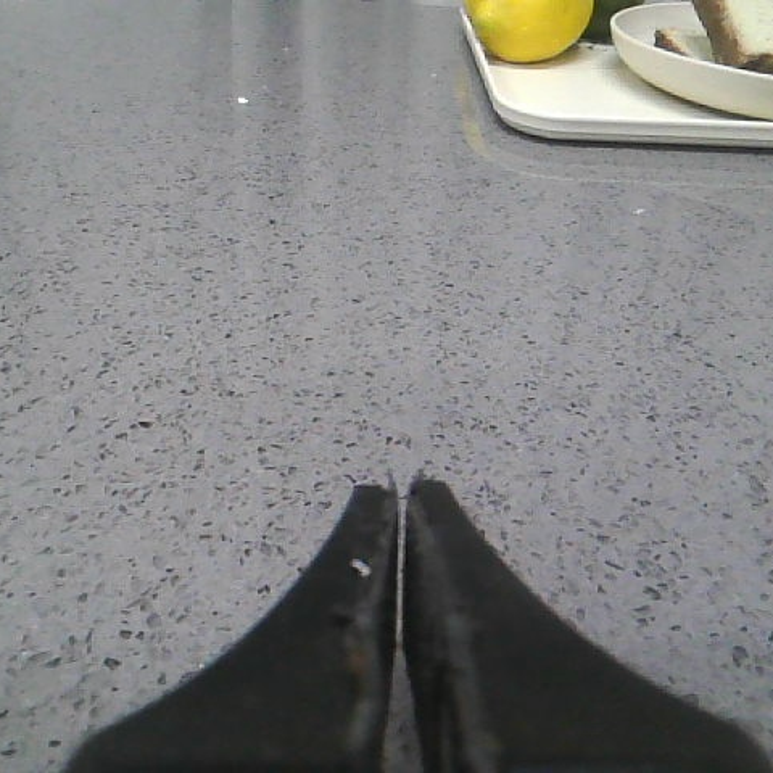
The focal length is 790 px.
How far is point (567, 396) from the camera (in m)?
0.220
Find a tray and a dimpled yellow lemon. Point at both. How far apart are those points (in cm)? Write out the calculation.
Tray: pixel (582, 95), depth ≈ 44.2 cm
Dimpled yellow lemon: pixel (517, 31), depth ≈ 46.5 cm
Gap across the image ≈ 5.5 cm
Depth gap = 46.5 - 44.2 = 2.3 cm
Distance = √(gap across the image² + depth gap²) = √(5.5² + 2.3²) = 6.0 cm
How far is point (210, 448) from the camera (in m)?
0.195
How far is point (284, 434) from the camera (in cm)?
20.1
